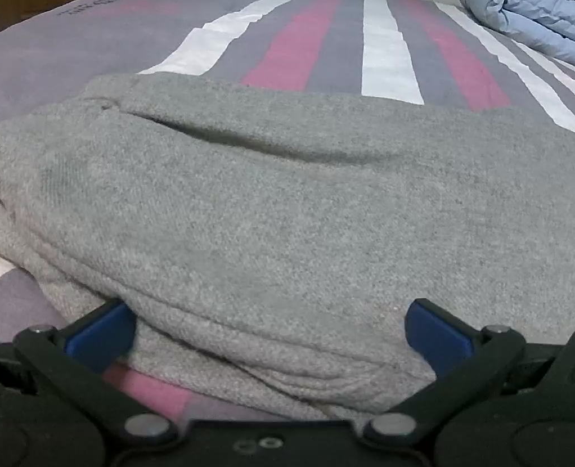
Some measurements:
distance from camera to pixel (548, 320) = 0.15 m
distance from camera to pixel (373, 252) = 0.17 m
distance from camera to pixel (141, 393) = 0.12 m
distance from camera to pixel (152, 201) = 0.16 m
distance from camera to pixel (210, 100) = 0.22 m
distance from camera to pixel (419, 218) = 0.19 m
